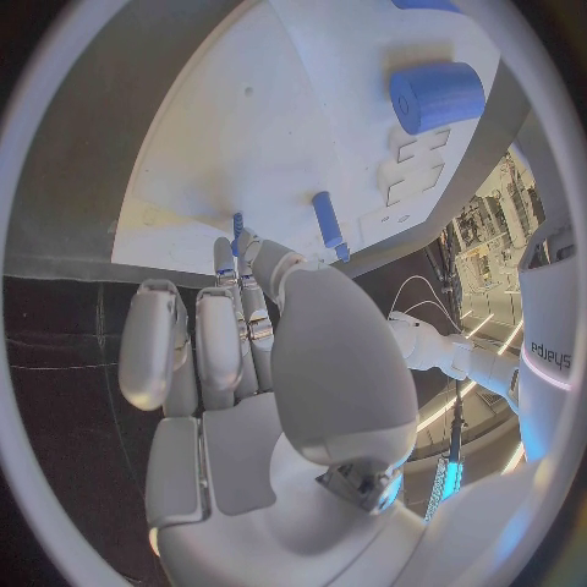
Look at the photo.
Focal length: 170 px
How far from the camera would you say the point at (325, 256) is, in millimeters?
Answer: approx. 321 mm
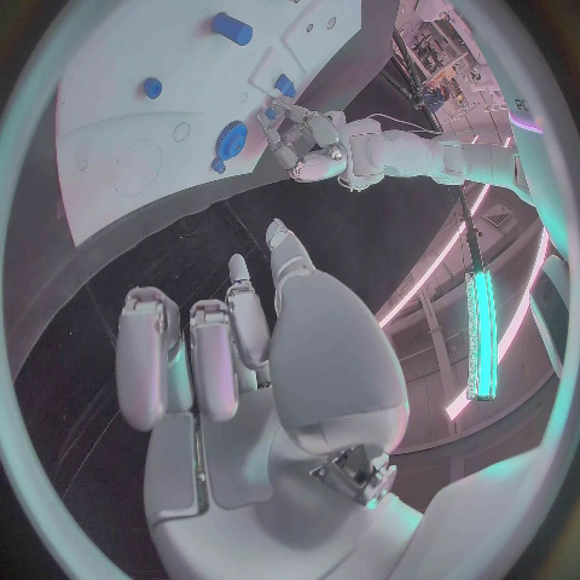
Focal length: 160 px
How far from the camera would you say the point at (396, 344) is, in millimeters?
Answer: approx. 2343 mm
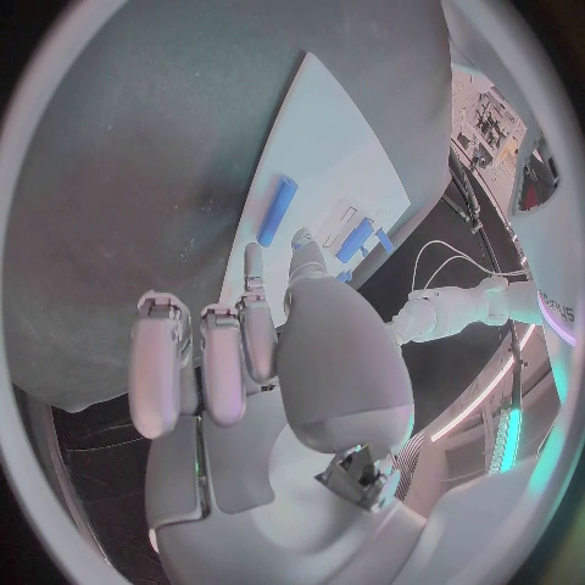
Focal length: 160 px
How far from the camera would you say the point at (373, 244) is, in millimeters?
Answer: approx. 349 mm
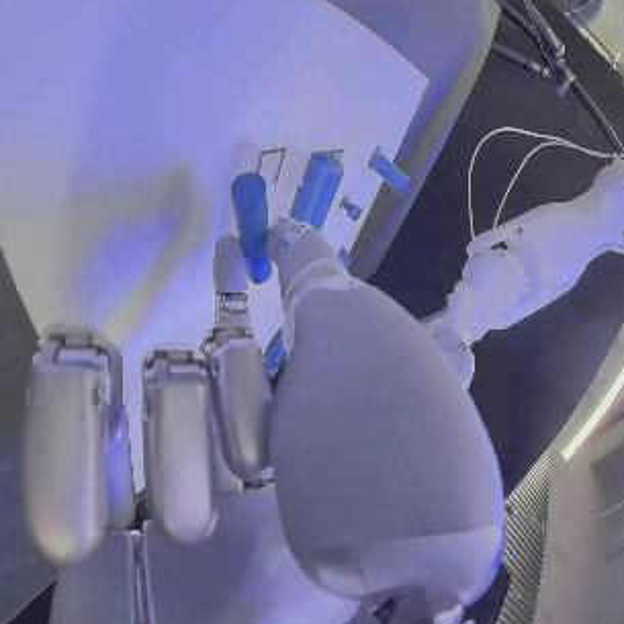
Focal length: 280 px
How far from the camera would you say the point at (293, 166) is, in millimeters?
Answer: approx. 156 mm
